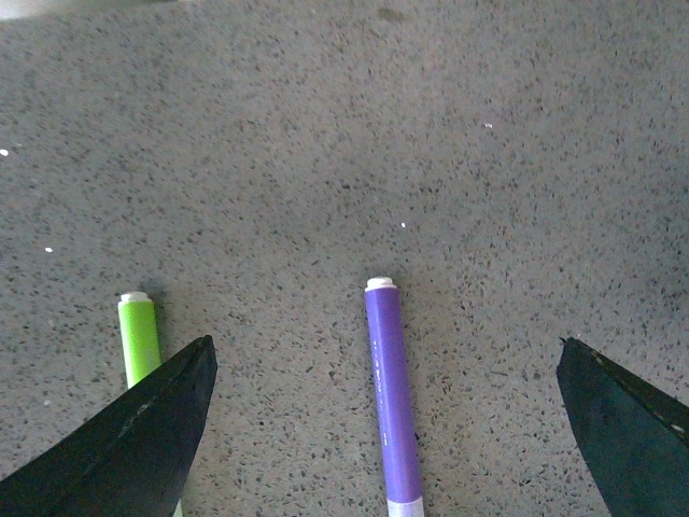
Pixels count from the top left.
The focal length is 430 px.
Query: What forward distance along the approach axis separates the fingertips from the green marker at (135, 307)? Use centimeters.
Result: Approx. 8.7 centimeters.
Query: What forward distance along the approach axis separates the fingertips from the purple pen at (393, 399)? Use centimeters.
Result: Approx. 5.7 centimeters.
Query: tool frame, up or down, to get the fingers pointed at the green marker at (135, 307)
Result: To aim directly at the green marker at (135, 307), the end effector must shift, in its own frame, down.
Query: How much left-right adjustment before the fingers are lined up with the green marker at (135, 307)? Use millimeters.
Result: Roughly 108 millimeters to the left for the green marker at (135, 307).
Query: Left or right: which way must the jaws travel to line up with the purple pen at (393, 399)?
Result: Right, as far as I can tell.
